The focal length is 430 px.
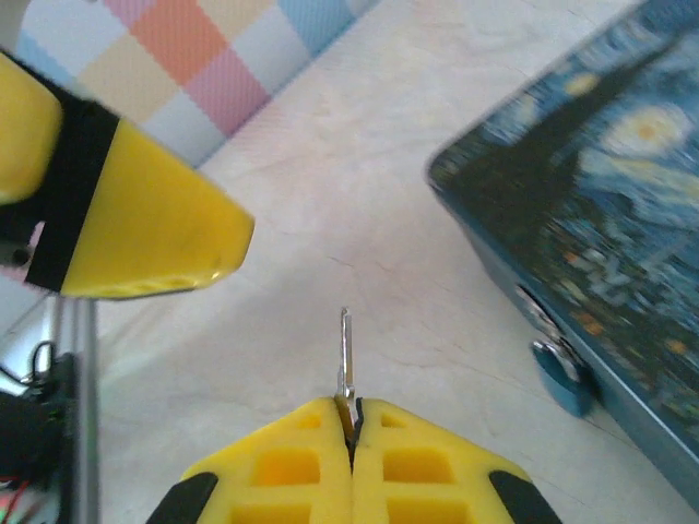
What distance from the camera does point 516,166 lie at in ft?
0.53

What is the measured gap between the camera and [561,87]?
171mm

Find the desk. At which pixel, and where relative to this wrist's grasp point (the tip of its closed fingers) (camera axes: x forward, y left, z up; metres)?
(327, 185), offset (0.279, 0.016, 0.103)

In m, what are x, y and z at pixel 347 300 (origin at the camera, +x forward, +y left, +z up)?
(0.275, -0.002, -0.024)

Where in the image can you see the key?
(344, 356)

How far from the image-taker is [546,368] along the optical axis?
159 millimetres

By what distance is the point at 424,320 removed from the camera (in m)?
0.23

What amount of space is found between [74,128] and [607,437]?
0.21m

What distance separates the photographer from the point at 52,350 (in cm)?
45.5

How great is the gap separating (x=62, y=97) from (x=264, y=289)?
212 mm

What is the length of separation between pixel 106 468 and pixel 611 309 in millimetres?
339

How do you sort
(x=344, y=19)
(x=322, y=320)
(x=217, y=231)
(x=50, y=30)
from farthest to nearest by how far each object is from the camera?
(x=344, y=19), (x=50, y=30), (x=322, y=320), (x=217, y=231)

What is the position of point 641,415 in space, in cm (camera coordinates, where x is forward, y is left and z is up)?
(9.7, -6.8, -3.5)

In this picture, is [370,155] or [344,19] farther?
[344,19]

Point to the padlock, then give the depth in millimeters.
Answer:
[563, 376], 153 millimeters

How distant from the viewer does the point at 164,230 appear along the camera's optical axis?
4.83 inches

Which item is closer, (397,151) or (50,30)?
(397,151)

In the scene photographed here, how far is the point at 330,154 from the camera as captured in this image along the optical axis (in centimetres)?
40.0

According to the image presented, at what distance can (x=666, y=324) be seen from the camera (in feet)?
0.34

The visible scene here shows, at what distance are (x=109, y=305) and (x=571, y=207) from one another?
0.48m
